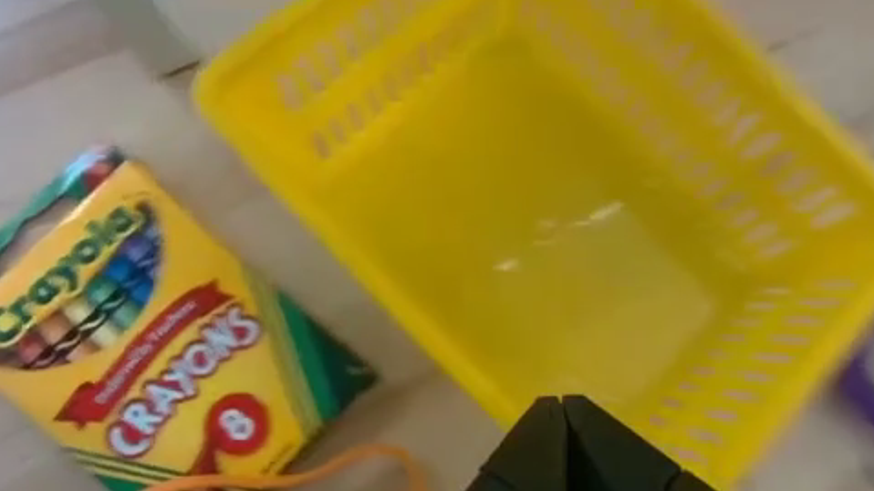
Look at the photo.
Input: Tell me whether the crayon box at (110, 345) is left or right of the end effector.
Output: Left
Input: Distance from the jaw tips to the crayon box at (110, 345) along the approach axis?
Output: 5.6 cm
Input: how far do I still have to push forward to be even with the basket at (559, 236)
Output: 9.7 cm
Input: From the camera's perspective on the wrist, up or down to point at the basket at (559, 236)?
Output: Up
